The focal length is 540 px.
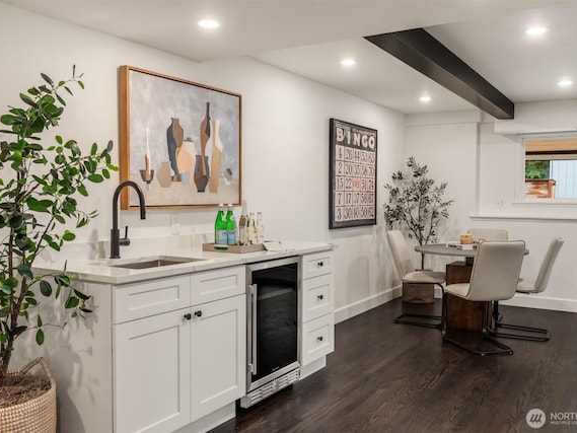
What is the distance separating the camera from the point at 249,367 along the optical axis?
3.01 meters

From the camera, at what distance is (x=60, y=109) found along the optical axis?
2291mm

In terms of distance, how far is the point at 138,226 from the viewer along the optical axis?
3203 millimetres

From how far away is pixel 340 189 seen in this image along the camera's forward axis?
17.1ft

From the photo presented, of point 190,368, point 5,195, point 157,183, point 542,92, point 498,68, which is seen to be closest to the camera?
point 5,195

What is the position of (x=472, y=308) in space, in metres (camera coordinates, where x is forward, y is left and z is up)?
(4.92, -1.68, -0.84)

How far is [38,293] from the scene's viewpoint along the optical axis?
2558 mm

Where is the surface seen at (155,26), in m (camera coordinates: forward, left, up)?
(2.83, 0.69, 0.99)

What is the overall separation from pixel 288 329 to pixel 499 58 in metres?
2.64

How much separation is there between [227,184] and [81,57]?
1.28m

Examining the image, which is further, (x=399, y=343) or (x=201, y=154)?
(x=399, y=343)

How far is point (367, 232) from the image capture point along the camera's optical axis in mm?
5791

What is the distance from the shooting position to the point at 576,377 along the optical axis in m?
3.63

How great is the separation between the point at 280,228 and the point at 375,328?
1.44 metres

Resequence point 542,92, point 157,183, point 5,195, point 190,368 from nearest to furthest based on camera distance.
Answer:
point 5,195, point 190,368, point 157,183, point 542,92

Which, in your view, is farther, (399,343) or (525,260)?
(525,260)

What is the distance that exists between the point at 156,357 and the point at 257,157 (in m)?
2.02

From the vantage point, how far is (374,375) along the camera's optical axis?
3686mm

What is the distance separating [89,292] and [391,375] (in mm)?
2194

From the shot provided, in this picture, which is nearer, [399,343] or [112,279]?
[112,279]

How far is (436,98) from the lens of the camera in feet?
18.5

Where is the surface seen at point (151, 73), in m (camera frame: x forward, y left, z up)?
(3.18, 0.80, 0.84)

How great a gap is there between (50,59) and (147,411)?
177 cm
